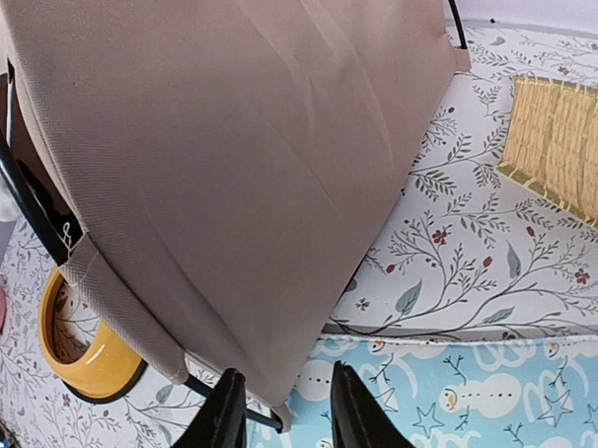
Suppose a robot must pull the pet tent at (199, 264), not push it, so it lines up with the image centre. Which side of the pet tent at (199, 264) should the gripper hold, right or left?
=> Right
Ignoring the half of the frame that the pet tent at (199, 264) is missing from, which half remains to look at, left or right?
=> Left
